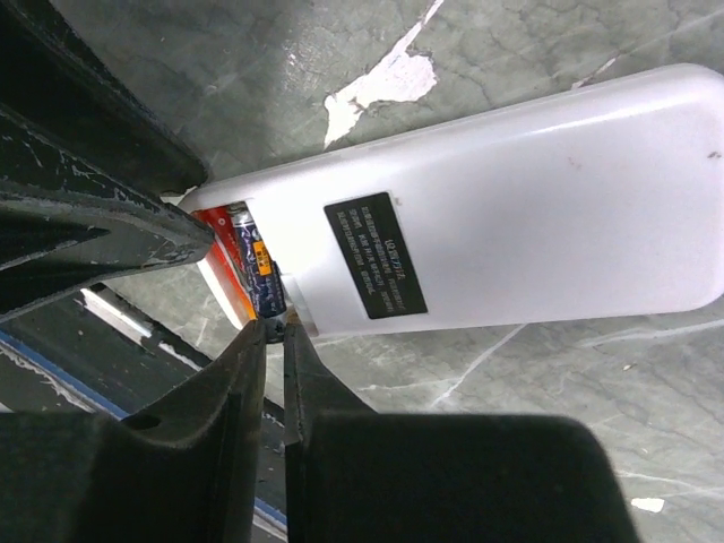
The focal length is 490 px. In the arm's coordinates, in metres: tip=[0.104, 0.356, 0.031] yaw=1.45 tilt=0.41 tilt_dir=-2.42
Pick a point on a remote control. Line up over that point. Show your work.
Remote control: pixel (541, 192)
Spot straight below the gripper: (295, 291)
Offset right in the image ≈ 0.061 m
Offset up in the image ≈ 0.053 m
Image right, in the arm's axes = (cos(yaw), sin(yaw)) = (cos(1.45), sin(1.45)) = (0.121, 0.993)
Image up, in the arm's axes = (-sin(yaw), cos(yaw)) = (-0.993, 0.121)
Move = offset right × image right + offset up × image up = 0.061 × (0.121, 0.993) + 0.053 × (-0.993, 0.121) = (-0.045, 0.067) m
Goal = tip + move = (0.104, 0.356) + (-0.045, 0.067) = (0.059, 0.423) m
Length of the move = √((-0.045)² + 0.067²) = 0.081 m
Lined up before moving (within 0.02 m)? 0.081 ≥ 0.02, so no
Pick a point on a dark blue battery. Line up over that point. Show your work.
Dark blue battery: pixel (260, 272)
Spot straight below the gripper: (295, 291)
Offset right in the image ≈ -0.004 m
Offset up in the image ≈ 0.020 m
Image right, in the arm's axes = (cos(yaw), sin(yaw)) = (cos(1.45), sin(1.45)) = (0.121, 0.993)
Image up, in the arm's axes = (-sin(yaw), cos(yaw)) = (-0.993, 0.121)
Move = offset right × image right + offset up × image up = -0.004 × (0.121, 0.993) + 0.020 × (-0.993, 0.121) = (-0.020, -0.002) m
Goal = tip + move = (0.104, 0.356) + (-0.020, -0.002) = (0.084, 0.354) m
Length of the move = √((-0.020)² + (-0.002)²) = 0.02010 m
Lined up before moving (within 0.02 m)? 0.02010 ≥ 0.02, so no
